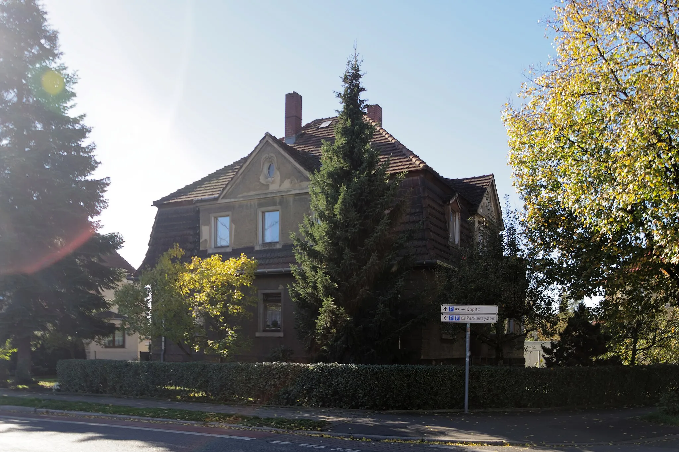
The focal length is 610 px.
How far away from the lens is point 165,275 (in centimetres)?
1919

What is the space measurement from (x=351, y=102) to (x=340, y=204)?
3.53 m

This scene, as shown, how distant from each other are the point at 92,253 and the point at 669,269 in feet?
67.8

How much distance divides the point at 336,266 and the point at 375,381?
3794 mm

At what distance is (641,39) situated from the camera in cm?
1555

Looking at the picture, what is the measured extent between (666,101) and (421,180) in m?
9.51

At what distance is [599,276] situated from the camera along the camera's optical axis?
1692cm

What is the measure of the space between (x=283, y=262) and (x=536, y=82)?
11.2 metres

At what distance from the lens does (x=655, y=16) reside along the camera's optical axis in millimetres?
15203

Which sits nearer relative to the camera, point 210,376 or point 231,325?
point 210,376

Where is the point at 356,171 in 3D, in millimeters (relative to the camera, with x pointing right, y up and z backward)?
(523, 1680, -18719)

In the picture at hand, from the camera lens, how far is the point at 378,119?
95.1 feet

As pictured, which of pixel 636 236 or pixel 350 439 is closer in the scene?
pixel 350 439

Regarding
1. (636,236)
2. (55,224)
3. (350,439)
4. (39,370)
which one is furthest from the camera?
(39,370)

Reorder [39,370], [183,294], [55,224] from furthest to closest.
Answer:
[39,370] > [55,224] > [183,294]

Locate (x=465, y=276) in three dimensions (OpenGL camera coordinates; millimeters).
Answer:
(3695, -1467, -17859)

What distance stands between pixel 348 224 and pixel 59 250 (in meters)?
12.9

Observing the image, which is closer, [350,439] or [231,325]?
[350,439]

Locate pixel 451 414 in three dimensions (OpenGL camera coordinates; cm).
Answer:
(279, -468, -1520)

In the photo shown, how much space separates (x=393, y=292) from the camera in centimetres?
1747

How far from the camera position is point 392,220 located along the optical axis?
61.2ft

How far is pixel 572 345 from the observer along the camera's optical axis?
22.5 metres

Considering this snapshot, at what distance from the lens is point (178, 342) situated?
770 inches
